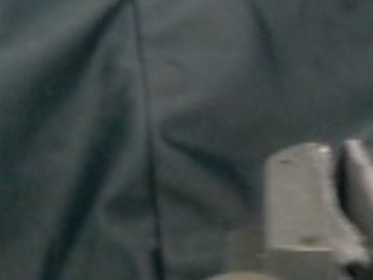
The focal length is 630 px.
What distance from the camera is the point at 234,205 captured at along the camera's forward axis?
0.530 ft

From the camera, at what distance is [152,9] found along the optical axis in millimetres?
198

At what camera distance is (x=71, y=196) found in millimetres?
161

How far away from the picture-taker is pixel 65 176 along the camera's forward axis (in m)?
0.165

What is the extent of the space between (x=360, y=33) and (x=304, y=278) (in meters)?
0.157

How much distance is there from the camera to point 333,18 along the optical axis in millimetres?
214

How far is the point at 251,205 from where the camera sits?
164 millimetres

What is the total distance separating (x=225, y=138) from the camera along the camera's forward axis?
0.570 feet

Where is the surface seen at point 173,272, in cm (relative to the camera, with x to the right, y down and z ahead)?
(-0.3, 3.1, 14.7)

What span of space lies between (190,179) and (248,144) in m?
0.023

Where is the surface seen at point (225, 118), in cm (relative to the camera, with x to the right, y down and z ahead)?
(1.1, -0.6, 17.6)

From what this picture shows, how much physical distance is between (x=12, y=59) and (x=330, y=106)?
9.3 cm

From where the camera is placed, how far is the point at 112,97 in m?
0.179

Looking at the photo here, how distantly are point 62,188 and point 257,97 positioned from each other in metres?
0.061

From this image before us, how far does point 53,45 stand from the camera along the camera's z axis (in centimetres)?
18.1

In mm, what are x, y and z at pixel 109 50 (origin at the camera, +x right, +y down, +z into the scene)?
(-21, -25, 189)
